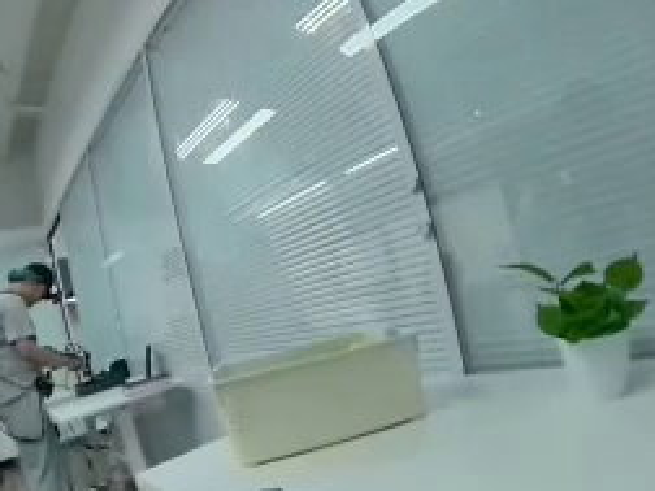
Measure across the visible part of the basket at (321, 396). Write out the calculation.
Physical size ≈ 31.6 cm
Edge pixels: (223, 420), (419, 368)
Apparent size = √((419 - 223)² + (420 - 368)²) = 203 px
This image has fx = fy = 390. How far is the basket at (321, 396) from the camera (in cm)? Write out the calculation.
Depth = focal length · physical size / apparent size = 390 · 31.6 / 203 = 60.7 cm
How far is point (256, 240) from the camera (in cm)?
127.0
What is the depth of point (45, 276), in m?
1.91
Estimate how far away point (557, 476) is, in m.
0.34
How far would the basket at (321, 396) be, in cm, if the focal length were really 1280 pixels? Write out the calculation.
Depth = focal length · physical size / apparent size = 1280 · 31.6 / 203 = 199.3 cm
